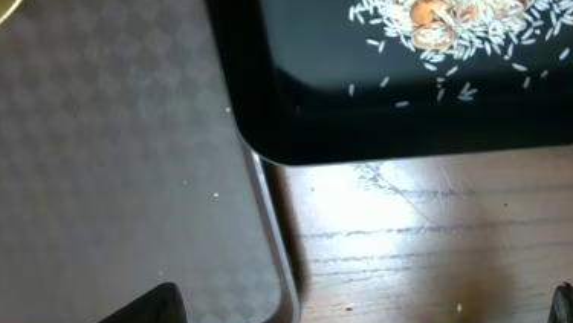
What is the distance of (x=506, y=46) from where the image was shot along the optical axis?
21.9 cm

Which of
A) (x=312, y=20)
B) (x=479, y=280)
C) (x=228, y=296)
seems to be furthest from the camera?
(x=228, y=296)

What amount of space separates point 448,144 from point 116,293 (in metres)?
0.246

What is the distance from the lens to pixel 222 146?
28.1 cm

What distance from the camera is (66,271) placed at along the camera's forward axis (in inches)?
13.86

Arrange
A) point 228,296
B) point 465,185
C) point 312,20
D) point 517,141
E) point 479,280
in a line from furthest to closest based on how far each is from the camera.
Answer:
1. point 228,296
2. point 479,280
3. point 465,185
4. point 312,20
5. point 517,141

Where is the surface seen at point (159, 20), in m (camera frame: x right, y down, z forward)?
(-0.062, -0.071, 0.258)

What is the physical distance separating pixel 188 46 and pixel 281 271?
0.142m

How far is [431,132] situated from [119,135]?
0.569 ft

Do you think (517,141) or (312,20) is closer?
(517,141)

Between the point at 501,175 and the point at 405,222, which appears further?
the point at 405,222

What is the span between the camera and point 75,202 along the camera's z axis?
32.4 centimetres

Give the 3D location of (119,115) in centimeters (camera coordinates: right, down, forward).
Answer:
(-9.0, -2.6, 28.8)

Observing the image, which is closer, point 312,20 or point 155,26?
point 312,20

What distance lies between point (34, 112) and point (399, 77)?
0.206 metres

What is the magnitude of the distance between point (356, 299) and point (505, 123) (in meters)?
0.150

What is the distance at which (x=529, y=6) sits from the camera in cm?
20.8

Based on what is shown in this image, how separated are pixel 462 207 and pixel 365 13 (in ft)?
0.388

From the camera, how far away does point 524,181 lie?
0.249 meters

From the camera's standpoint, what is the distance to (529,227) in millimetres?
260

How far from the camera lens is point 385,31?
23.0 centimetres

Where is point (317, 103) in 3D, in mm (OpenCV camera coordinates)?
(17, -30, 256)

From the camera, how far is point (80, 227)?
33.1 cm
